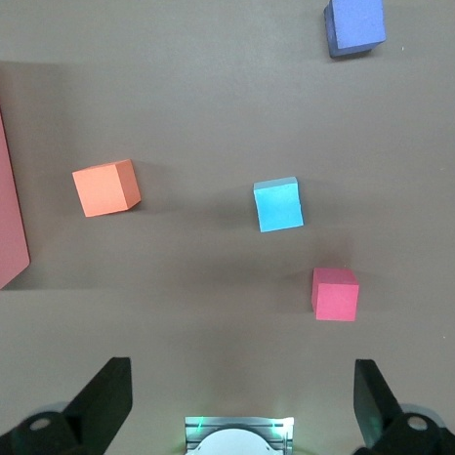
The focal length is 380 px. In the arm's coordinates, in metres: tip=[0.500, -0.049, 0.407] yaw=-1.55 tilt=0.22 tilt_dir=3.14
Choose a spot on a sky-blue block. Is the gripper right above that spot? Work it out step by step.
Sky-blue block: pixel (277, 198)
Spot straight below the gripper: (261, 191)
Error right in the picture ≈ 0.021 m
Error up in the picture ≈ -0.009 m
Picture right, in the arm's axes = (cos(yaw), sin(yaw)) = (cos(-1.55), sin(-1.55)) = (0.021, -1.000)
Picture up, in the arm's axes = (-sin(yaw), cos(yaw)) = (1.000, 0.021)
Move = error right × picture right + error up × picture up = 0.021 × (0.021, -1.000) + (-0.009) × (1.000, 0.021) = (-0.009, -0.021) m
Target = tip + move = (0.500, -0.049) + (-0.009, -0.021) = (0.491, -0.070) m
Length of the move = √((-0.009)² + (-0.021)²) = 0.023 m
Lined up (within 0.02 m)? 0.023 ≥ 0.02, so no
